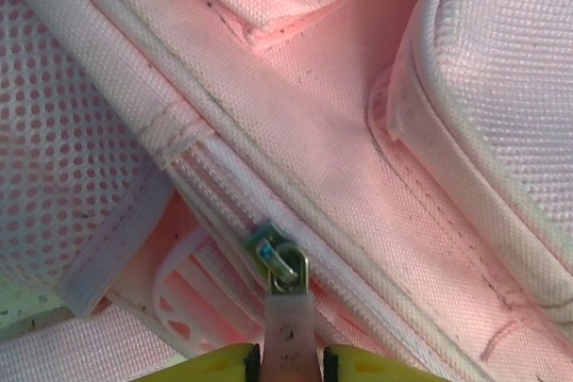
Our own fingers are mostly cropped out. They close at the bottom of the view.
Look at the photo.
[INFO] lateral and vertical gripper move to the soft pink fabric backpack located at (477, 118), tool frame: right: 4.2cm / up: 4.9cm
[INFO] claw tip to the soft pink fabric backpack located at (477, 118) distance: 7.0cm
